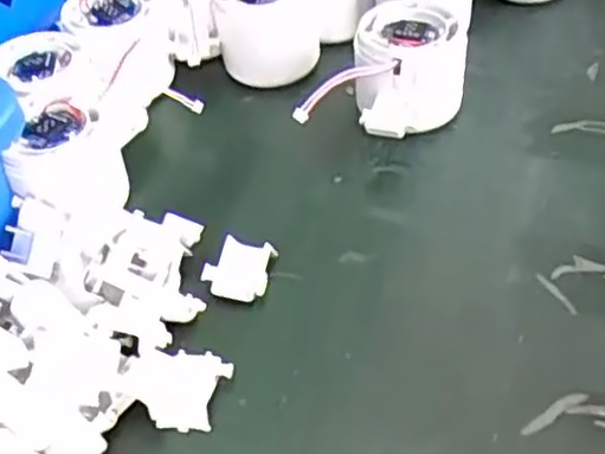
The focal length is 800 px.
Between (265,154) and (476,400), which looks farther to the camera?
(265,154)

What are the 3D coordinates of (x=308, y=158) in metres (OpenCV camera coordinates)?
(0.003, -0.037, 0.437)

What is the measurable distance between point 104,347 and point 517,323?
0.173 metres

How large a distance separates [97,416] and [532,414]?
0.170 m

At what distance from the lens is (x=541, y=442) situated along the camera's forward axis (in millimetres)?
297

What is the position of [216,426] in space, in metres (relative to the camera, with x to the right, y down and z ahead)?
(-0.034, 0.079, 0.313)

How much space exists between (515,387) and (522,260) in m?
0.071

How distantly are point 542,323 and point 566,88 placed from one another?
17.5 centimetres

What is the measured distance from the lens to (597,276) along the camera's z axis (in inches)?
13.97

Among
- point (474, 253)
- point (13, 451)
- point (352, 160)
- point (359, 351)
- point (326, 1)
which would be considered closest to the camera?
point (13, 451)

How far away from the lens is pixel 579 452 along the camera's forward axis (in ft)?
0.960

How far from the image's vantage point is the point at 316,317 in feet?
1.152

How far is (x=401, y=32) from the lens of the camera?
1.392 feet

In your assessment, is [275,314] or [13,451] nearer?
[13,451]

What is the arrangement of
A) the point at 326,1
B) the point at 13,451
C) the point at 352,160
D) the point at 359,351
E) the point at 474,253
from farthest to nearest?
the point at 326,1, the point at 352,160, the point at 474,253, the point at 359,351, the point at 13,451

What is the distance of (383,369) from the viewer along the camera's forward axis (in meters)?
0.330

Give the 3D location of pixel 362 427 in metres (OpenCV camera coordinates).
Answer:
(0.024, 0.079, 0.309)

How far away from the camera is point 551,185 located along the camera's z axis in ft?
1.309

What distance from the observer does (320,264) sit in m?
0.375

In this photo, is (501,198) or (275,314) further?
(501,198)

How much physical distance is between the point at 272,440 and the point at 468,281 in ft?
0.384

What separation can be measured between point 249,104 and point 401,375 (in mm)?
210

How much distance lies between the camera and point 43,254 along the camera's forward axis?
353mm
